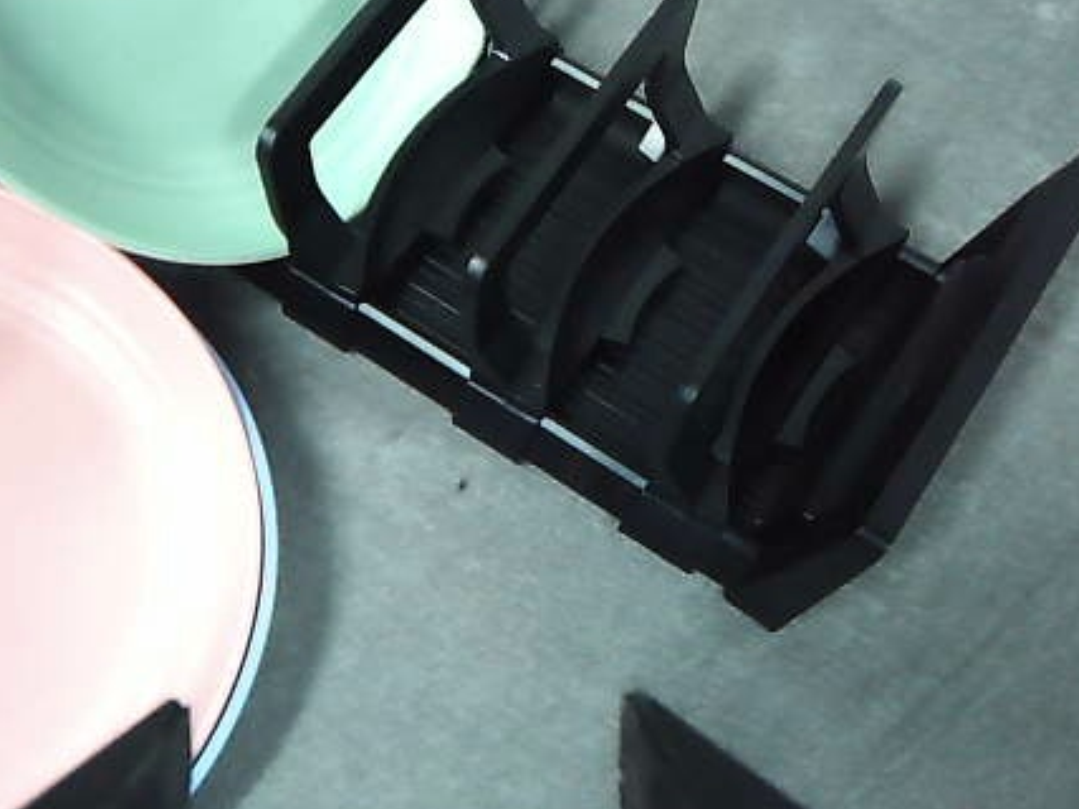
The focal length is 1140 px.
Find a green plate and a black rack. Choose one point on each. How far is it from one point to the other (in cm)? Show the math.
Green plate: at (102, 21), depth ≈ 30.1 cm
Black rack: at (718, 345), depth ≈ 25.4 cm
Gap in the image plane ≈ 17.4 cm
Depth gap = 30.1 - 25.4 = 4.7 cm
Total distance = √(gap in the image plane² + depth gap²) = √(17.4² + 4.7²) = 18.0 cm
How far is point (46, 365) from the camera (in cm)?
32.8
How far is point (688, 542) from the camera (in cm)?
30.6
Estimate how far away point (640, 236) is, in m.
0.331
